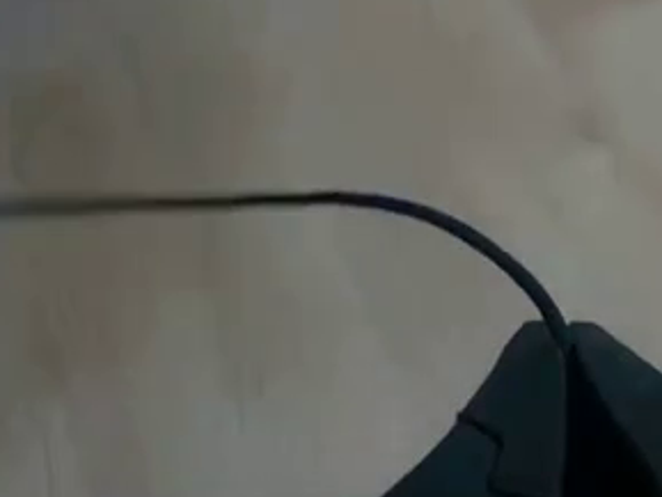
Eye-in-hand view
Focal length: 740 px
Query: Check which of the surface at x=621, y=353 and the surface at x=74, y=468 is farther from the camera.
Result: The surface at x=74, y=468.
Query: Hey, which is nearer the camera, the surface at x=525, y=62 or the surface at x=511, y=337?
Result: The surface at x=511, y=337.
Query: The surface at x=560, y=204 — depth?
Result: 0.211 m.
Query: How much distance separates the camera from the surface at x=51, y=356?
Result: 0.236 m.
Query: How far back from the lens is the surface at x=280, y=19?
Result: 0.263 m.
Query: how far apart the surface at x=74, y=468 and the surface at x=621, y=353
Result: 0.175 m.
Query: Distance, the surface at x=280, y=19 to the surface at x=51, y=356?
Result: 0.129 m.
